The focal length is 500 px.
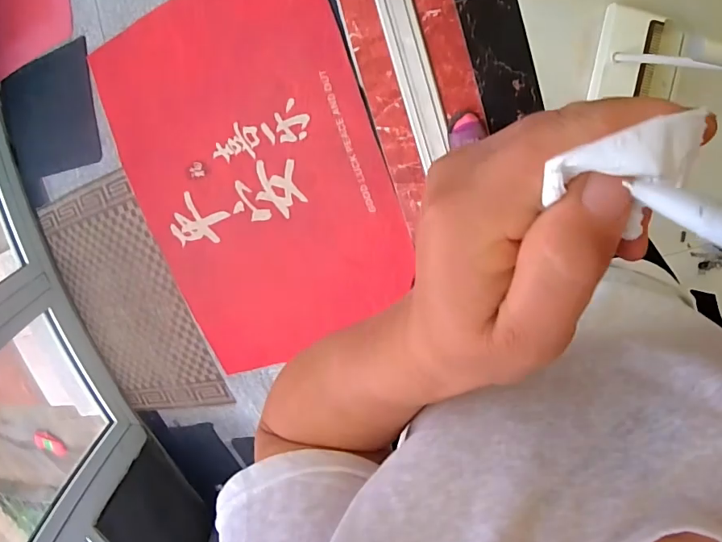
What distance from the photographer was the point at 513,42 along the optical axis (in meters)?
1.048

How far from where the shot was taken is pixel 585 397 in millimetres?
232

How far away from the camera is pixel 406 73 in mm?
1132

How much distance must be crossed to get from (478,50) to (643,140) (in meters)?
1.121

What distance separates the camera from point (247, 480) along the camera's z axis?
10.94 inches

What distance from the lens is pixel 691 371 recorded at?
0.709 feet

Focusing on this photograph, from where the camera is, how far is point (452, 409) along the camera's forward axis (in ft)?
0.822

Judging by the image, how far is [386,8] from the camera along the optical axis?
3.516 feet

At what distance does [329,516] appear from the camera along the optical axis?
237 millimetres

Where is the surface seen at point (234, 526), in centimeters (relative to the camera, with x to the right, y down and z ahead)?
(-8.3, 15.0, 26.2)

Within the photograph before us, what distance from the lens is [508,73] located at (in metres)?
1.089

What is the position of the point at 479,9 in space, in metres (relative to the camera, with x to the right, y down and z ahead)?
(0.257, -0.625, 1.035)

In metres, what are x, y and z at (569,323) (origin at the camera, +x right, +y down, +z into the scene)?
(0.053, 0.014, 0.118)
